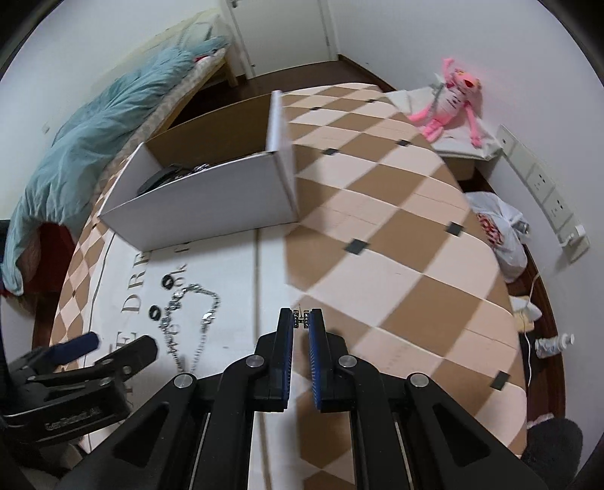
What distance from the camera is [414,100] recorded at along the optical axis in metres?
0.678

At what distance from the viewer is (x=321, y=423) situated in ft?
0.373

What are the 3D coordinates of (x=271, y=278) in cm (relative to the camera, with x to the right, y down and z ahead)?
(-2.1, 1.6, 16.9)

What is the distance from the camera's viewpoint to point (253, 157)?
0.131 m

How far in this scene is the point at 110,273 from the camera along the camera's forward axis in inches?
8.38

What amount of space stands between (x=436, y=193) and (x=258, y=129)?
194 mm

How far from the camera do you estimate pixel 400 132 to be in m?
0.227

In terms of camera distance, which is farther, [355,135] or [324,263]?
[355,135]

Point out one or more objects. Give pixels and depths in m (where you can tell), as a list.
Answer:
- pink plush toy (453, 101): 0.502 m
- plastic bag (498, 230): 0.400 m
- small sparkly earring (301, 316)
- teal blanket (83, 150)

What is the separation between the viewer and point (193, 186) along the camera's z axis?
145 mm

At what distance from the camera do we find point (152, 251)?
0.695 ft

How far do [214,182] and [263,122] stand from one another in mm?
121

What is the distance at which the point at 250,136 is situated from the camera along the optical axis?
232 millimetres

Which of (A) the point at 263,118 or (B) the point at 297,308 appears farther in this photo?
(A) the point at 263,118

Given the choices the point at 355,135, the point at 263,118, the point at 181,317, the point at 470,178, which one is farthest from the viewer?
the point at 470,178

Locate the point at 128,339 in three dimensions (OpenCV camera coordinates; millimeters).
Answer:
(-161, 78, 164)

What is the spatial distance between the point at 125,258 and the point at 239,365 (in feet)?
0.781

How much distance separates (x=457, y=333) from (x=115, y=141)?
2.514ft
